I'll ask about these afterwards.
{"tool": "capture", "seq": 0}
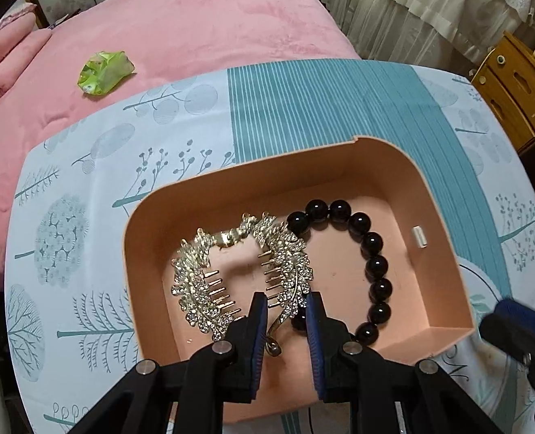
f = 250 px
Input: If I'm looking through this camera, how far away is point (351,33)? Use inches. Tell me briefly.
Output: The depth of point (351,33) is 42.9 in.
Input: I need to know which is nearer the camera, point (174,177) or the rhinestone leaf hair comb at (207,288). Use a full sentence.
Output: Of point (174,177) and the rhinestone leaf hair comb at (207,288), the one in front from the camera's view is the rhinestone leaf hair comb at (207,288).
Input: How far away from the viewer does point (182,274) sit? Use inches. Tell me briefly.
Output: The camera is separated from point (182,274) by 5.1 in.
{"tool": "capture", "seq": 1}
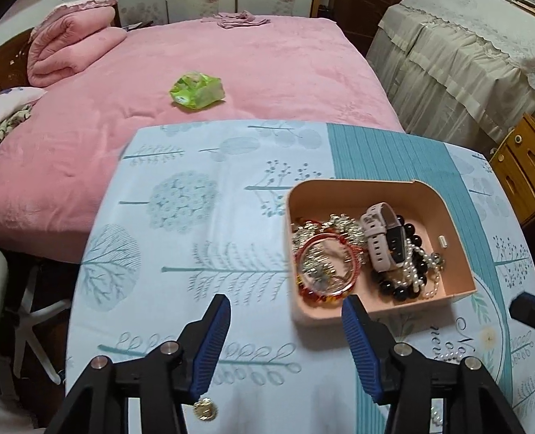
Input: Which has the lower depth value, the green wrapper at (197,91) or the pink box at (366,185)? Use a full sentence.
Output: Of the green wrapper at (197,91) and the pink box at (366,185), the camera is closer to the pink box.
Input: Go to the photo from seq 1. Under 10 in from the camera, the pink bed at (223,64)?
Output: Nope.
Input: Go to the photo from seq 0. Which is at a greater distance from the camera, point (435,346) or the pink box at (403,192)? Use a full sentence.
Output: Comparing the pink box at (403,192) and point (435,346), the more distant object is the pink box at (403,192).
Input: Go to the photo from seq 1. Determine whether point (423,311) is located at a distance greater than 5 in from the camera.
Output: Yep.
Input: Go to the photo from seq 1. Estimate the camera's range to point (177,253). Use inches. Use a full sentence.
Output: The estimated depth of point (177,253) from the camera is 9.4 in.
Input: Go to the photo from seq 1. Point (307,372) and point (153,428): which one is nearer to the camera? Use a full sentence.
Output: For point (307,372) versus point (153,428), closer to the camera is point (153,428).
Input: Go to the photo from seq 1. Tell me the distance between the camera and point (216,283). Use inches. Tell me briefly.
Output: The distance from the camera to point (216,283) is 8.7 in.
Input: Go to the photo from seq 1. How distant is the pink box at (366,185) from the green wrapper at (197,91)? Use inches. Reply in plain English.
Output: Straight-line distance, the green wrapper at (197,91) to the pink box at (366,185): 19.9 in.
